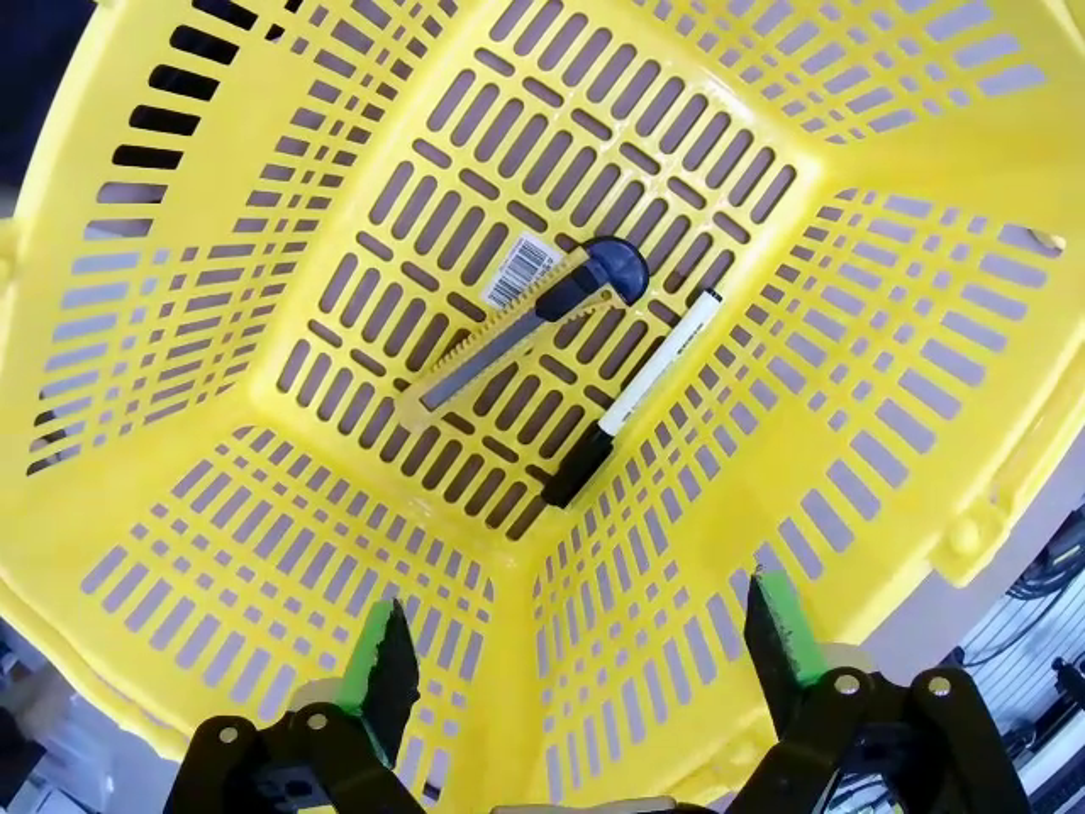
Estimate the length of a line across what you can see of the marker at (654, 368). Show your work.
True size ~ 13.8 cm
Endpoints: (549, 505), (714, 292)
Size in the image = sqrt((714 - 549)**2 + (505 - 292)**2) = 269 px
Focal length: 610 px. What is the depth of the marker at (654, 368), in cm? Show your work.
Depth = focal length * true size / size in the image = 610 * 13.8 / 269 = 31.3 cm
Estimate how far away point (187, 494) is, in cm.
24.5
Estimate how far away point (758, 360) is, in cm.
24.9
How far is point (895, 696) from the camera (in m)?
0.088
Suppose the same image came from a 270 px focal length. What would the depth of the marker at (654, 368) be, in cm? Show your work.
Depth = focal length * true size / size in the image = 270 * 13.8 / 269 = 13.9 cm
